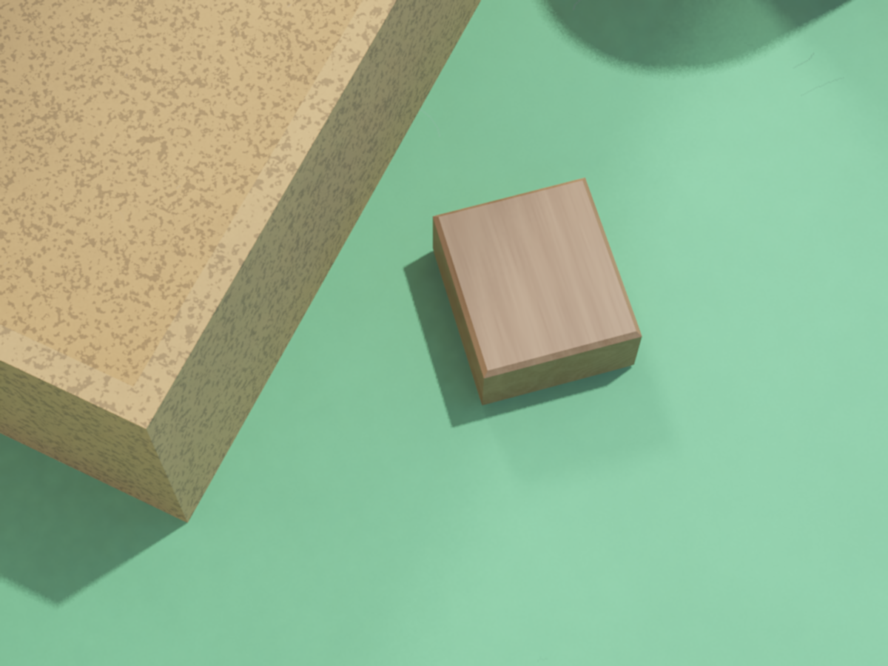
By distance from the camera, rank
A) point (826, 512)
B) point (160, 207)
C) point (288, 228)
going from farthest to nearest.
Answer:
1. point (160, 207)
2. point (826, 512)
3. point (288, 228)

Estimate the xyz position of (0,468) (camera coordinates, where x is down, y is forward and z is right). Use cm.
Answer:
(3.7, 48.1, -12.2)

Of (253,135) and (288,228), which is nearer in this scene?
(288,228)

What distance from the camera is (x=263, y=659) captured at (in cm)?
46.1

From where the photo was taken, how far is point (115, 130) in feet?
1.704

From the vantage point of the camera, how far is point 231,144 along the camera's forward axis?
1.698 feet

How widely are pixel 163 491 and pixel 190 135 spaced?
0.118m

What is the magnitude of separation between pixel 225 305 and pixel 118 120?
120mm

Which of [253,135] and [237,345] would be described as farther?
[253,135]

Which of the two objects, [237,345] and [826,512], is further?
[826,512]

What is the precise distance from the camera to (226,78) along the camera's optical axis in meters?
0.526

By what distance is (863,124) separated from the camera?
525 millimetres

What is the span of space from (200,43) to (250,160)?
0.143ft

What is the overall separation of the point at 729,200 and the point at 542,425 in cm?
9.0

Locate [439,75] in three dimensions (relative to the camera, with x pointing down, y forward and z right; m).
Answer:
(-0.078, 0.531, -0.001)

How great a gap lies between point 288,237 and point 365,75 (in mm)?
47

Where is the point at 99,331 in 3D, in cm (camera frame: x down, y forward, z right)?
(0.0, 49.4, -9.7)

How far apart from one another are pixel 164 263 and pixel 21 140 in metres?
0.060

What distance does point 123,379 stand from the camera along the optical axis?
0.488 m

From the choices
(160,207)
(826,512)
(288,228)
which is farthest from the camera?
(160,207)

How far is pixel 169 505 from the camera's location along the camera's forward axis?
0.466 m

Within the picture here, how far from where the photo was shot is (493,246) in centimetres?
48.3

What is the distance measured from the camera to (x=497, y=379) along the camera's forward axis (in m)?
0.473
